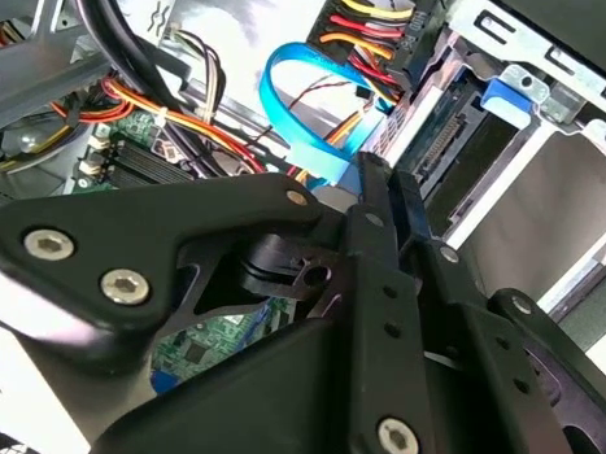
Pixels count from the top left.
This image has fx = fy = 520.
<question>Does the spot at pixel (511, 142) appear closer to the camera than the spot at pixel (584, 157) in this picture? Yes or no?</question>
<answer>yes</answer>
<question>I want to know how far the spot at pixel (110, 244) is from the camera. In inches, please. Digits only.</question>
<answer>3.1</answer>
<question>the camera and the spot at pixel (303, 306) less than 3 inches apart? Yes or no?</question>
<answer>no</answer>
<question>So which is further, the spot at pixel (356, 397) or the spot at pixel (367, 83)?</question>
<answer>spot at pixel (367, 83)</answer>
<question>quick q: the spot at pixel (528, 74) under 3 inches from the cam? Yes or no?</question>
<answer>no</answer>
